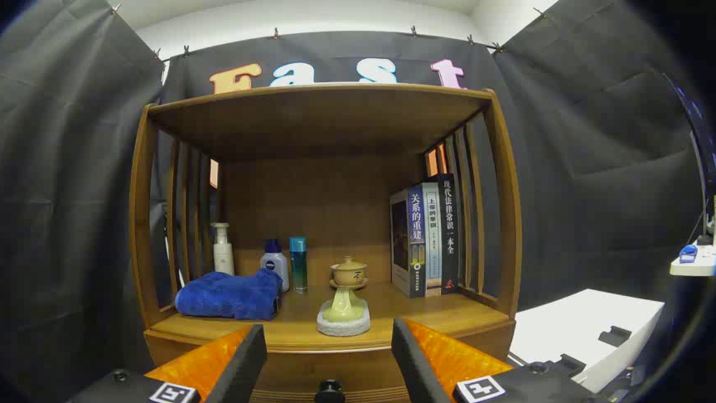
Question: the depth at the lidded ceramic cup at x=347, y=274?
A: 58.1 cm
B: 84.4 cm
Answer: A

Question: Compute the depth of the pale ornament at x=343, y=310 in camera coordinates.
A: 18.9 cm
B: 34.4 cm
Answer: B

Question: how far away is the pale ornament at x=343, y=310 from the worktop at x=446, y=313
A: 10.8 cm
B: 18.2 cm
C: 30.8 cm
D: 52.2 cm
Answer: B

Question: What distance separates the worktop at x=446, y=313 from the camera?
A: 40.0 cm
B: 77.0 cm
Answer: A

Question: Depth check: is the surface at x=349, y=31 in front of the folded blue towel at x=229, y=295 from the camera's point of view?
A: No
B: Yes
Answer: A

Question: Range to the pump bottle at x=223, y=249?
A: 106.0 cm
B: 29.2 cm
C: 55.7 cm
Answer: C

